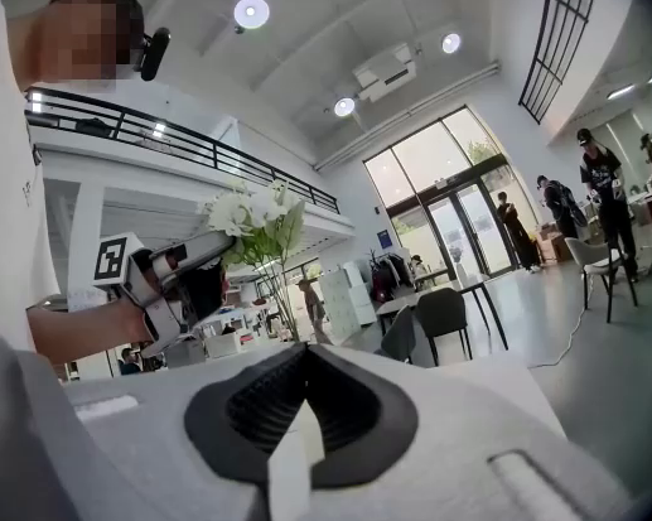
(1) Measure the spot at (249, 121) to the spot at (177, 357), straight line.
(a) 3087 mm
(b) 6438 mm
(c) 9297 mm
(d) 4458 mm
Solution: (d)
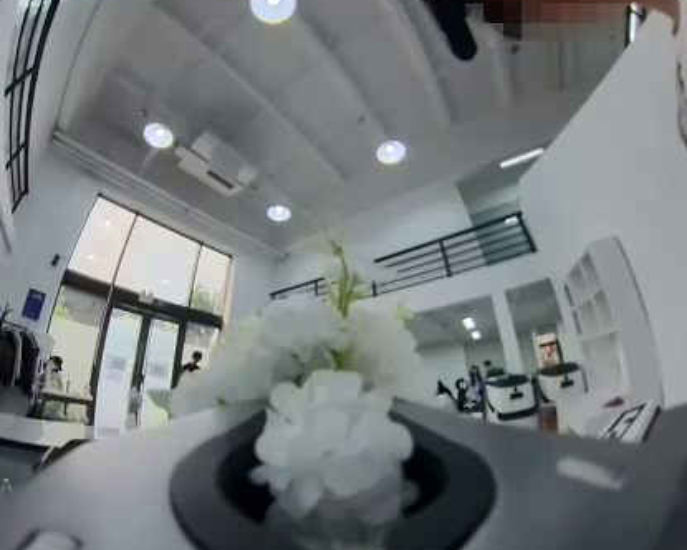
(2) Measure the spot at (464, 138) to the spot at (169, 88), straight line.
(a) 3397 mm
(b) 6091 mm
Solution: (b)
